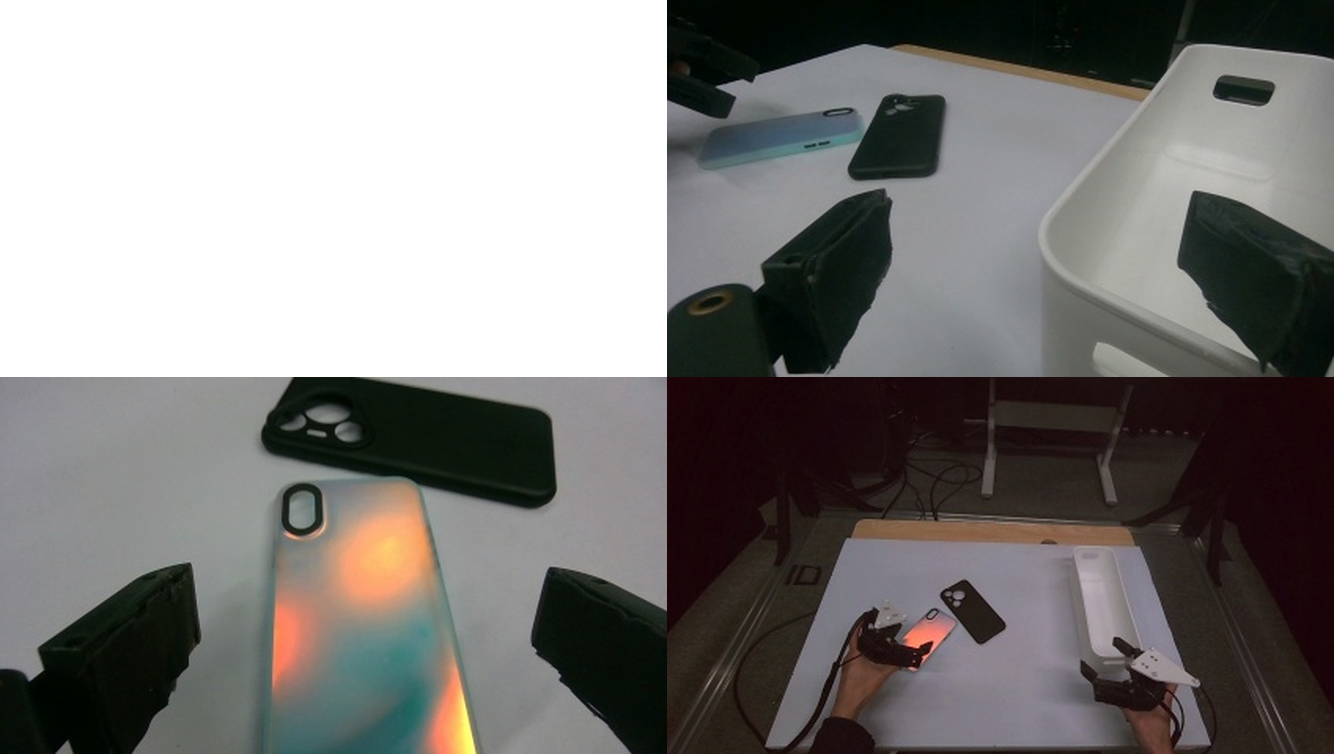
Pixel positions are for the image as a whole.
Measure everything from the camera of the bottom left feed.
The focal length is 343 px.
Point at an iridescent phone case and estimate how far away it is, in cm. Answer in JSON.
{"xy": [365, 629], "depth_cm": 13.6}
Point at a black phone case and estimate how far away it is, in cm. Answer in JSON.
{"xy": [441, 437], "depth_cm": 19.4}
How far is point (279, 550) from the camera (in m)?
0.154
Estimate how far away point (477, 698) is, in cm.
13.3
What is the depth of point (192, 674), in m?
0.136
